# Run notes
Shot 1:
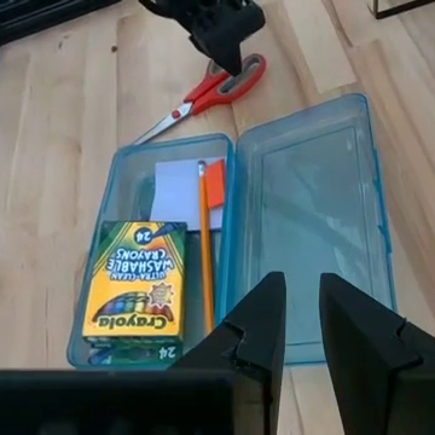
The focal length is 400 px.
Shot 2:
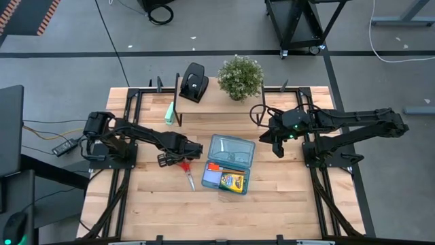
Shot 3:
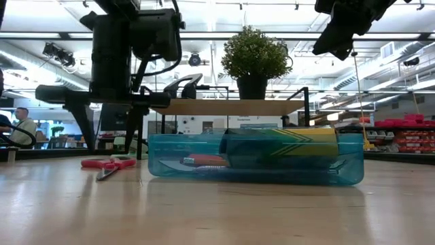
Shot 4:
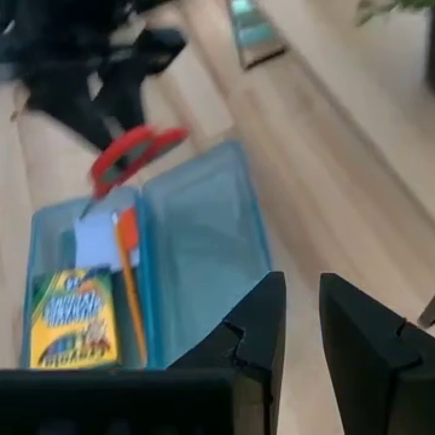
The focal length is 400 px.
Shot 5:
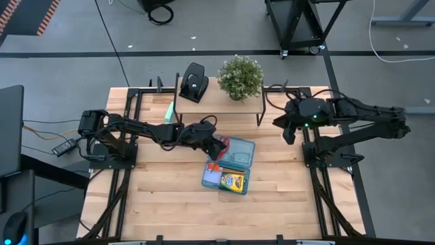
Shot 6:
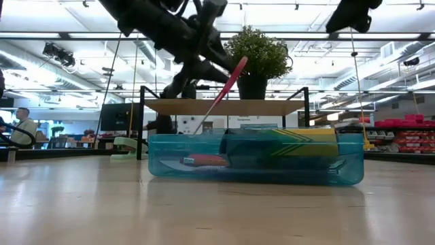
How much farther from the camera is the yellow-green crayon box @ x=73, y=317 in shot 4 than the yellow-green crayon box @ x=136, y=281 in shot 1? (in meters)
0.05
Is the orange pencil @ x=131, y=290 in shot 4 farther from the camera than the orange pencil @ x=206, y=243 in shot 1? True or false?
True
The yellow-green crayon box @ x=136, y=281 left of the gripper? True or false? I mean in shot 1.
True
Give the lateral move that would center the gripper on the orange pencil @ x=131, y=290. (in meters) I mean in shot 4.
0.15 to the left
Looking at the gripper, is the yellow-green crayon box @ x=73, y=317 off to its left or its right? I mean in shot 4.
left
